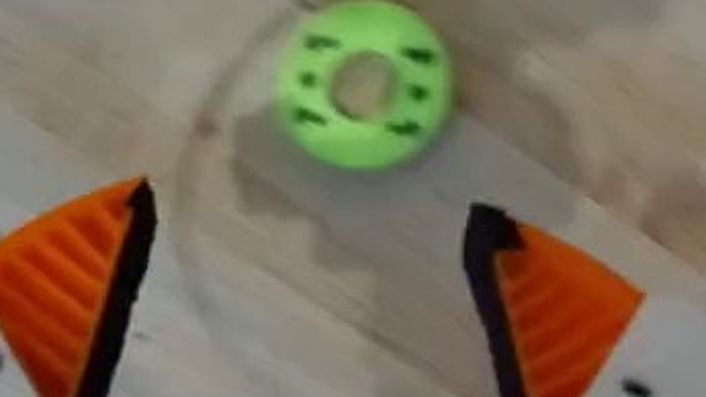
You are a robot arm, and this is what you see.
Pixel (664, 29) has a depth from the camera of 0.40 m.
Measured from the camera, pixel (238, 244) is 0.42 m away.
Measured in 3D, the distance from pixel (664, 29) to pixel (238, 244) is 0.26 m.
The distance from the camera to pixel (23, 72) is 0.40 m.
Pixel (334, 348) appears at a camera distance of 0.44 m.
